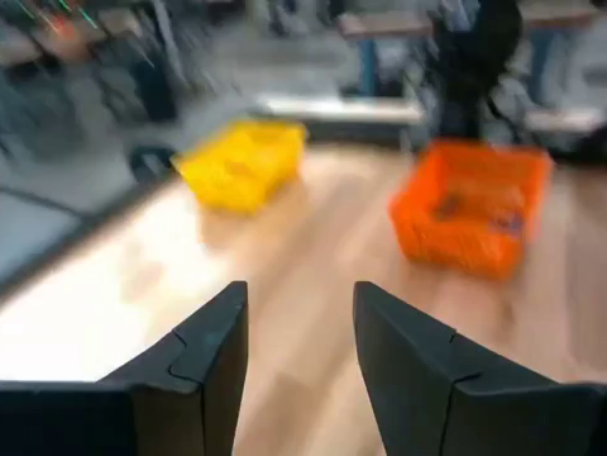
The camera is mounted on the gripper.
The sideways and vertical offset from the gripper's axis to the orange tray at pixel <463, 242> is 15.0 centimetres right and 6.8 centimetres down.
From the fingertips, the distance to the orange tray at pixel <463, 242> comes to 27.3 centimetres.
